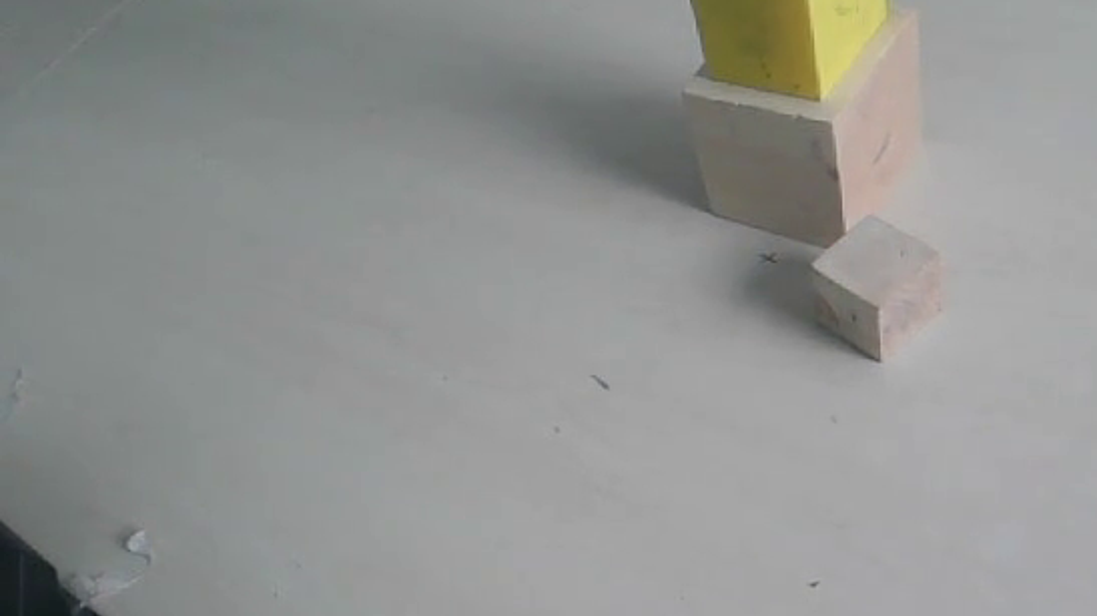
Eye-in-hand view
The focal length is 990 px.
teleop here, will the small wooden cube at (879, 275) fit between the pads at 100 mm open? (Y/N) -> Y
